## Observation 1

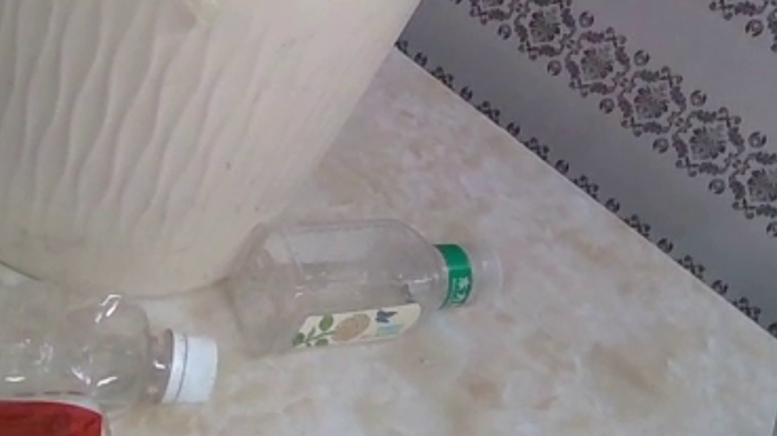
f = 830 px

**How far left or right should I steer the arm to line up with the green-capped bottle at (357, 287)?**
1.7 centimetres left

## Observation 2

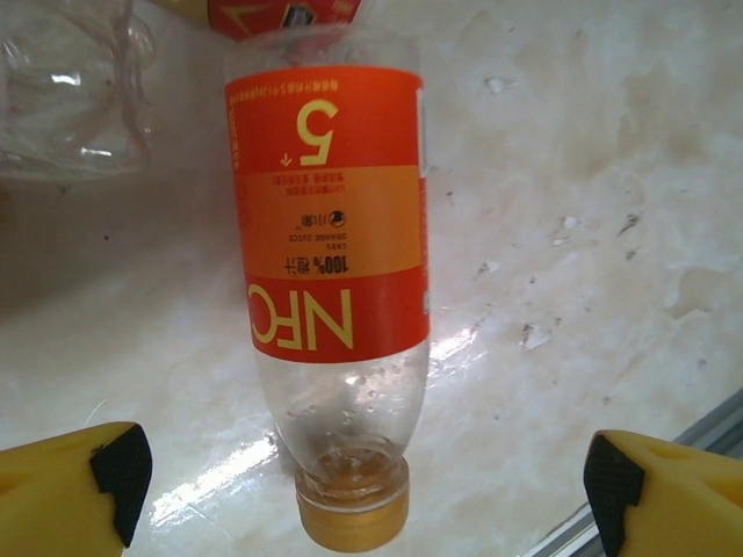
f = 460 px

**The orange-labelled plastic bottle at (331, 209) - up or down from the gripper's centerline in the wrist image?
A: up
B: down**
A: up

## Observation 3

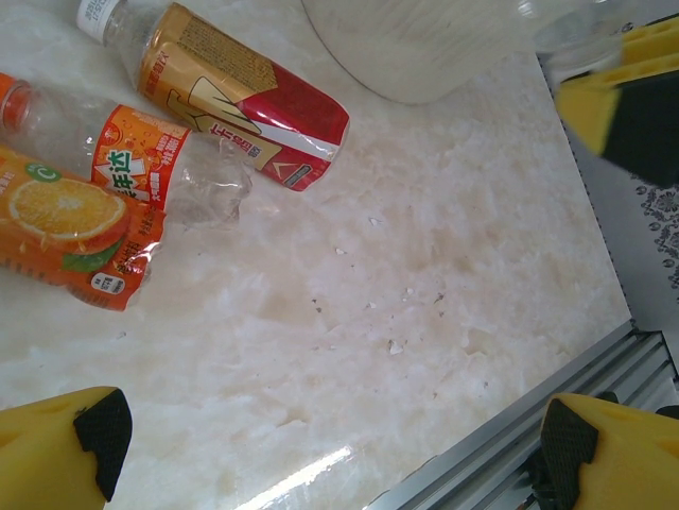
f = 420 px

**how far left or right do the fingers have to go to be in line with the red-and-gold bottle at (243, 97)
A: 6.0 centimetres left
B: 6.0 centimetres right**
A: 6.0 centimetres left

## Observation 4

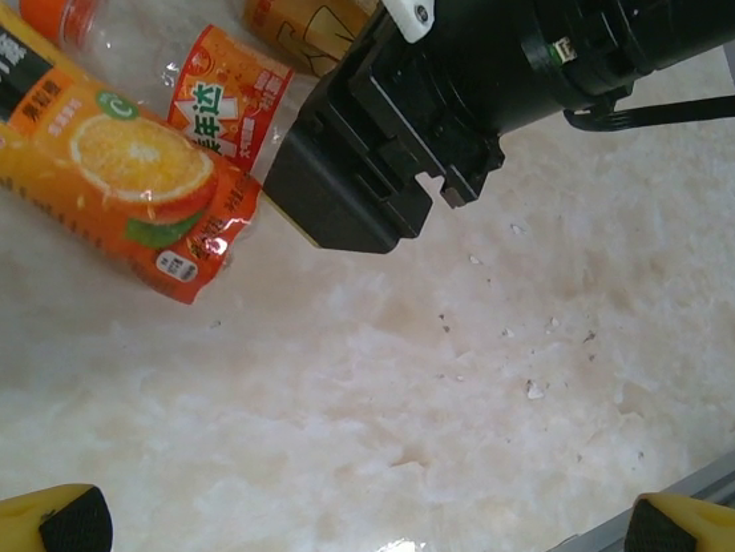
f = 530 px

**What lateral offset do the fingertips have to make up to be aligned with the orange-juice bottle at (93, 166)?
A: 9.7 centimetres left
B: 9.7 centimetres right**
A: 9.7 centimetres left

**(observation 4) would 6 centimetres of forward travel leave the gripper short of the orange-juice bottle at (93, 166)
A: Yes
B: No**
A: Yes

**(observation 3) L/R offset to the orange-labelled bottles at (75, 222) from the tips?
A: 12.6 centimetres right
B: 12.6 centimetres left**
B: 12.6 centimetres left

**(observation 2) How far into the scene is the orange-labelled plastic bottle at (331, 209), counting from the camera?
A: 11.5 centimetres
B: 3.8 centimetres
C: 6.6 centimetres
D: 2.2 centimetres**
A: 11.5 centimetres

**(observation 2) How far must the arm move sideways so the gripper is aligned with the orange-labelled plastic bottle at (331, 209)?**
0.9 centimetres left

